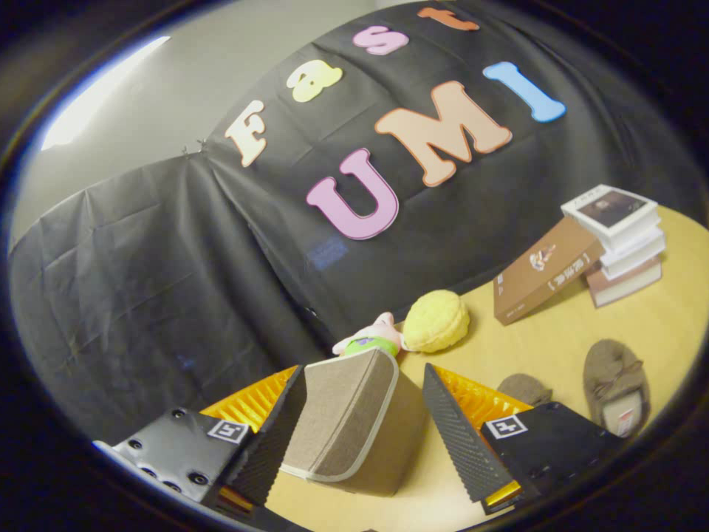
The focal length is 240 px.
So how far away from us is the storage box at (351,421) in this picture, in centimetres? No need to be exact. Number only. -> 23
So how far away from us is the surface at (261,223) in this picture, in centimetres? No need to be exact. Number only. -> 95
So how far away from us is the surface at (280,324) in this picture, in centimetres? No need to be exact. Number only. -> 88
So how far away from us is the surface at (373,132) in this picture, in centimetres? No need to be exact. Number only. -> 69
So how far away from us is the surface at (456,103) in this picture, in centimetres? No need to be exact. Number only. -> 54
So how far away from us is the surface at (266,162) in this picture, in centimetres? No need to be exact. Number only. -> 89
